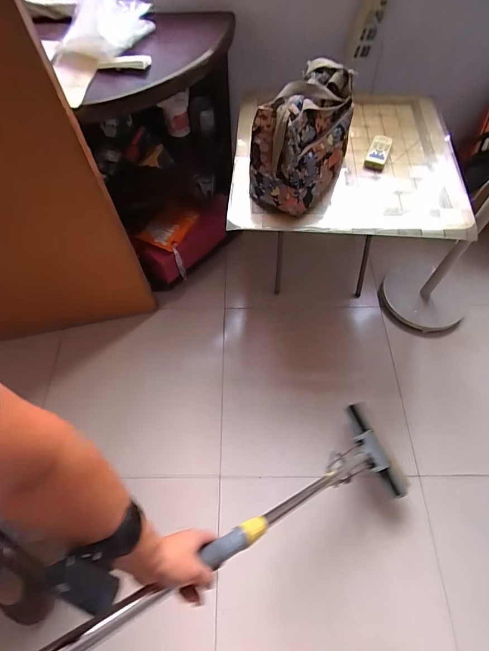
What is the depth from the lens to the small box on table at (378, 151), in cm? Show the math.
Edges: (385, 135), (372, 171)
True span across the view ~ 10.4 cm
Apparent span = sqrt((385 - 372)**2 + (171 - 135)**2) = 38 px
Focal length ~ 350 px
Distance from the camera = focal length * true span / apparent span = 350 * 10.4 / 38 = 95.8 cm
